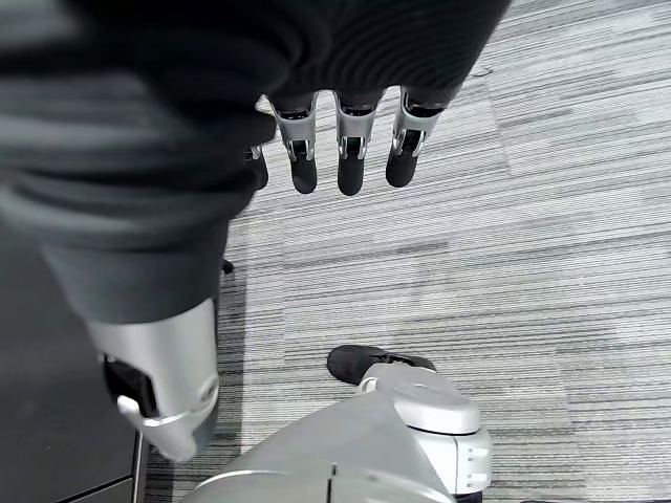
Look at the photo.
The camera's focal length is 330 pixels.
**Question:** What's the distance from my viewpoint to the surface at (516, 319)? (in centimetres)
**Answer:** 54.7 centimetres.

